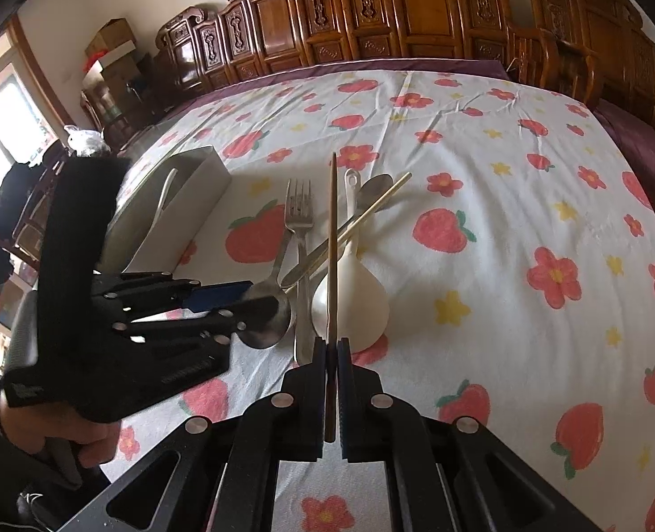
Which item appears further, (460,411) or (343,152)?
(343,152)

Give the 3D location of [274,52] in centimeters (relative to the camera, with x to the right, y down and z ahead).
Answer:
(-26.6, -107.2, 105.1)

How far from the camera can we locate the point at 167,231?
0.257 m

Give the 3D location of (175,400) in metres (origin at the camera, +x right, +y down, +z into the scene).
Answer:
(-0.129, 0.111, 0.186)

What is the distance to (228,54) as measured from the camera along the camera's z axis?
111.7 cm

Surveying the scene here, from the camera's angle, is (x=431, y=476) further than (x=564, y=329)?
No

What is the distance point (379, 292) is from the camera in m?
0.179

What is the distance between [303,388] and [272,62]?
150.4 centimetres

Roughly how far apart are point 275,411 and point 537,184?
30.6 cm

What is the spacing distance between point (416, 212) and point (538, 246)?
0.115 metres

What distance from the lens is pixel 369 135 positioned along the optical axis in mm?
323

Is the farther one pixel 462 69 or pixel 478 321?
pixel 462 69

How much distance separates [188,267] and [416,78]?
50.9 cm

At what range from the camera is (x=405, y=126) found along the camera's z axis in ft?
1.049

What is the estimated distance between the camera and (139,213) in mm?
323

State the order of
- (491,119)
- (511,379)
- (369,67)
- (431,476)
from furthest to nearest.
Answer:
1. (369,67)
2. (491,119)
3. (511,379)
4. (431,476)

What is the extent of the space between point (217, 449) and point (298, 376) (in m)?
0.040

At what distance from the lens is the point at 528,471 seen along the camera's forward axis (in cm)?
3.9

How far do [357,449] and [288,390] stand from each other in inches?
1.26

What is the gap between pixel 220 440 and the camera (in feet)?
0.212

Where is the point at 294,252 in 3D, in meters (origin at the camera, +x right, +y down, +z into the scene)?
(-0.029, -0.012, 0.240)

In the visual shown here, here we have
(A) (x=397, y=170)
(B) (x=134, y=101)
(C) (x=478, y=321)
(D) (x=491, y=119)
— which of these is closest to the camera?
(C) (x=478, y=321)

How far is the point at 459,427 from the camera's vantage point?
6.1 centimetres
